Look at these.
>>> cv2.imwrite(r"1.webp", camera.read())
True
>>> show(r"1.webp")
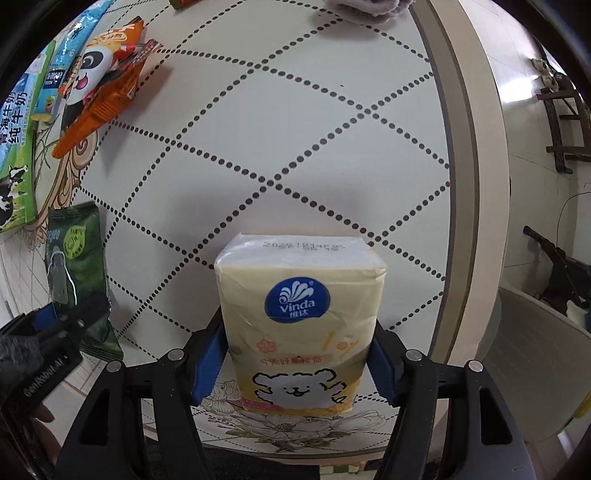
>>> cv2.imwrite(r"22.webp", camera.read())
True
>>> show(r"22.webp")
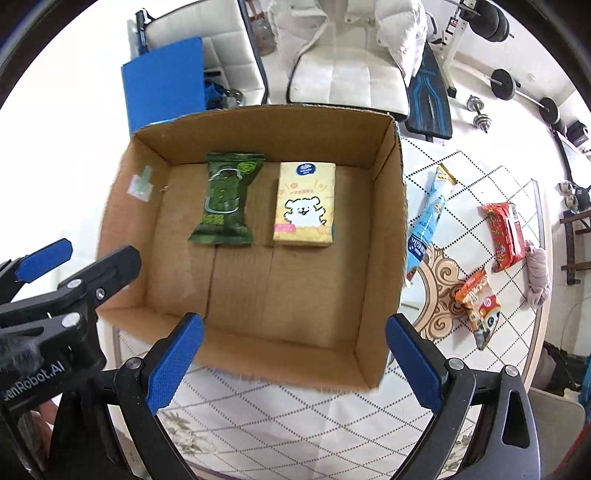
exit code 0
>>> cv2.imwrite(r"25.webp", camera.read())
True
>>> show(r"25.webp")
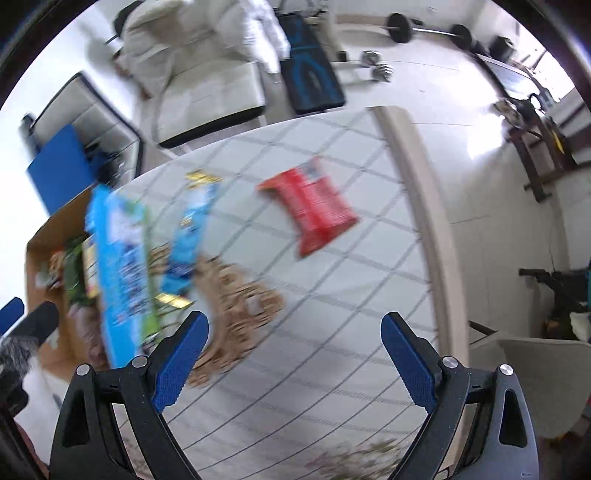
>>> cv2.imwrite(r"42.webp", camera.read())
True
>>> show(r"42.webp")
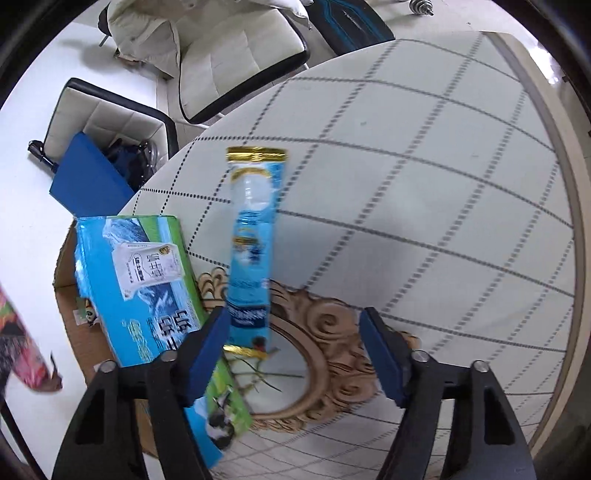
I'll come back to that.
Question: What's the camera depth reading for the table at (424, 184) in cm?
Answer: 13.1

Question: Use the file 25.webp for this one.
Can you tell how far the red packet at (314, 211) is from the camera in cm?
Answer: 24.2

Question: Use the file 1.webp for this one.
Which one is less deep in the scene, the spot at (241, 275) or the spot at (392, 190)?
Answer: spot at (241, 275)

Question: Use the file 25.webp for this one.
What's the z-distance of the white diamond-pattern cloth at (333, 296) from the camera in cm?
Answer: 25.9

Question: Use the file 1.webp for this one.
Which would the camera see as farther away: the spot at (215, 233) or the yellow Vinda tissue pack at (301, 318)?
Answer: spot at (215, 233)

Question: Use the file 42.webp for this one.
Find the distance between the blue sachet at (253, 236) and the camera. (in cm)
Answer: 15.9

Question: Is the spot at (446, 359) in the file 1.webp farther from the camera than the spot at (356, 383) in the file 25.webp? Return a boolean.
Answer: false

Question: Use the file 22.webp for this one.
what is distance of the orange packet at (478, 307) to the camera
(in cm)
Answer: 21.5

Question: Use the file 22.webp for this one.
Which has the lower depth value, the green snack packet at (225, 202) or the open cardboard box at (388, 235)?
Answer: open cardboard box

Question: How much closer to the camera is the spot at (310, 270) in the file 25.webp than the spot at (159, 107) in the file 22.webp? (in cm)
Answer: 26.8

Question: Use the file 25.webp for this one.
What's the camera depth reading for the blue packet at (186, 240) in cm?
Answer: 25.9

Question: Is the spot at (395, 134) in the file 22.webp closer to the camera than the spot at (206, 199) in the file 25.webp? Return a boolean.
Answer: true

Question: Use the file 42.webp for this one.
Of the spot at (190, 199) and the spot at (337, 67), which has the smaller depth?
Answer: spot at (337, 67)

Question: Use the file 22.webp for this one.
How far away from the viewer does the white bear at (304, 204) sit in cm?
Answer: 23.7

